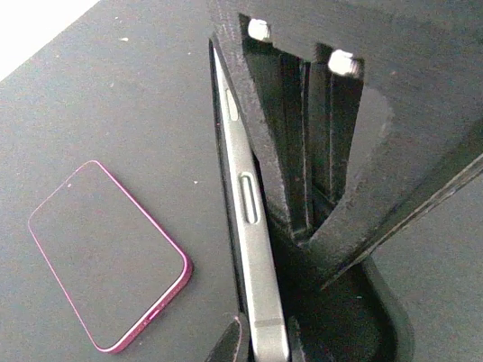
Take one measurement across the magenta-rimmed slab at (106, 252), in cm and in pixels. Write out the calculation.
True size ~ 7.4 cm
Endpoints: (64, 293), (149, 213)
Size in pixels = sqrt((149 - 64)**2 + (293 - 213)**2) = 117 px
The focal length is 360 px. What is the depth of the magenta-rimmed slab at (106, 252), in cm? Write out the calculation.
Distance from the camera = focal length * true size / size in pixels = 360 * 7.4 / 117 = 22.8 cm
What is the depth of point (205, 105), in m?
0.280
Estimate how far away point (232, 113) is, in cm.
11.0
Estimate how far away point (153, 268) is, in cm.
21.0
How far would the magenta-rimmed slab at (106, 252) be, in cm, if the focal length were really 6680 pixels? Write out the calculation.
Distance from the camera = focal length * true size / size in pixels = 6680 * 7.4 / 117 = 422.5 cm
